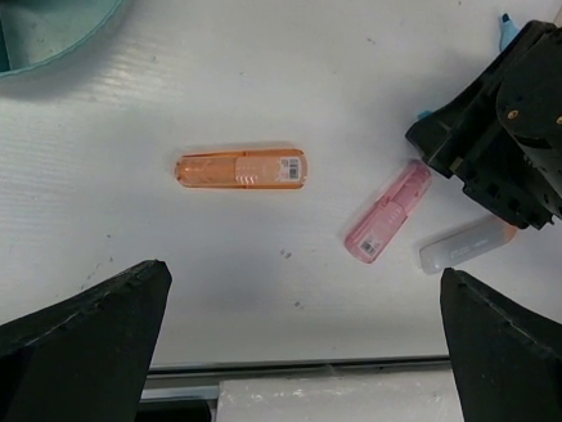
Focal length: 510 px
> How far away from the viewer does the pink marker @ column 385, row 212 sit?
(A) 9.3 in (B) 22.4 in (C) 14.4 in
(C) 14.4 in
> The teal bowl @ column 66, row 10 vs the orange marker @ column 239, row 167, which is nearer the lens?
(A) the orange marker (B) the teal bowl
(B) the teal bowl
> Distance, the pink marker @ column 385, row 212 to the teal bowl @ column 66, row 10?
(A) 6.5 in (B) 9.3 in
(B) 9.3 in
